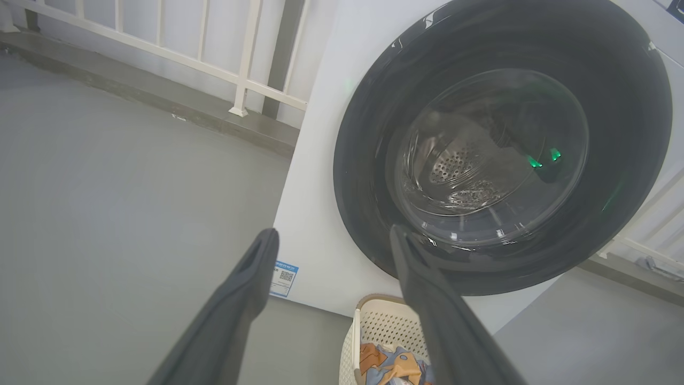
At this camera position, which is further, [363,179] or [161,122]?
[161,122]

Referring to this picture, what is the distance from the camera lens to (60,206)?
1.917ft

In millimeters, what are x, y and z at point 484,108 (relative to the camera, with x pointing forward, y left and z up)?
(404, -221, 155)

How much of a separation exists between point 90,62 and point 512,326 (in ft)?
6.208

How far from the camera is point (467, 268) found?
1.613 feet

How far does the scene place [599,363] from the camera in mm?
890

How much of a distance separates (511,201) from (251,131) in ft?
3.120

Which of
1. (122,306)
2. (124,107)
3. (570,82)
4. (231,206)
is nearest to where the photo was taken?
(570,82)

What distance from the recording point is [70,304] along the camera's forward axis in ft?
1.454

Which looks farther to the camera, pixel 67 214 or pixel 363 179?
pixel 67 214

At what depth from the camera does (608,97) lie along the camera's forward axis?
1.101ft

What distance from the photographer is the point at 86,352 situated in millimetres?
403

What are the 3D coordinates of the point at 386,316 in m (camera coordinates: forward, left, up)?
(0.599, -0.098, -0.249)

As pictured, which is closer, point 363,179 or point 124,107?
point 363,179

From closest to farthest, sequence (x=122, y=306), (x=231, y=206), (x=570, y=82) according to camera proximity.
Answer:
(x=570, y=82) → (x=122, y=306) → (x=231, y=206)

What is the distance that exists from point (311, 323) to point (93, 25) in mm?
1327

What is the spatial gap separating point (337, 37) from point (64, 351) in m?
0.629

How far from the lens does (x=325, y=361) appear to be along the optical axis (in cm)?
54.7

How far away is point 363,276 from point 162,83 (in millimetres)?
1199

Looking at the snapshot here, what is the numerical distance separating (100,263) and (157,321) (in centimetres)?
18.5

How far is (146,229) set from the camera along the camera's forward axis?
2.077 ft

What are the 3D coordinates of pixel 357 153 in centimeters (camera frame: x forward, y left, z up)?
(38.8, -2.2, 8.0)

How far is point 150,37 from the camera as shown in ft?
3.157
